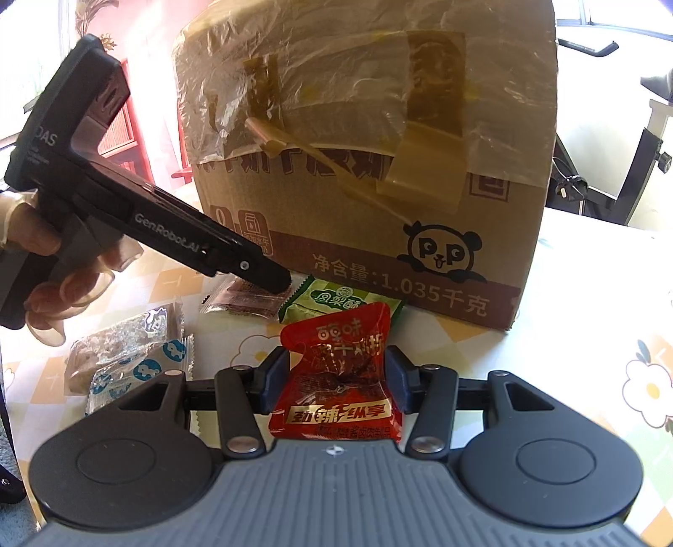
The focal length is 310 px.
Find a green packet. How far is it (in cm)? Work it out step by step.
Position in the image: (319, 297)
Endpoints: (287, 300), (397, 299)
Apparent span = √((397 - 287)² + (300 - 299)²) = 110 px
Physical span ≈ 7.4 cm
Depth = focal length · physical span / apparent span = 310 · 7.4 / 110 = 20.9 cm
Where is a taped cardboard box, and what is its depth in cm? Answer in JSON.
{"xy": [426, 103], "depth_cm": 13.2}
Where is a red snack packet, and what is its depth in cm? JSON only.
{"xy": [335, 396], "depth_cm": 12.8}
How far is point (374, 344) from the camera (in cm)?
14.5
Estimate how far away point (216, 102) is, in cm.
20.4
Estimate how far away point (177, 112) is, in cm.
78.2
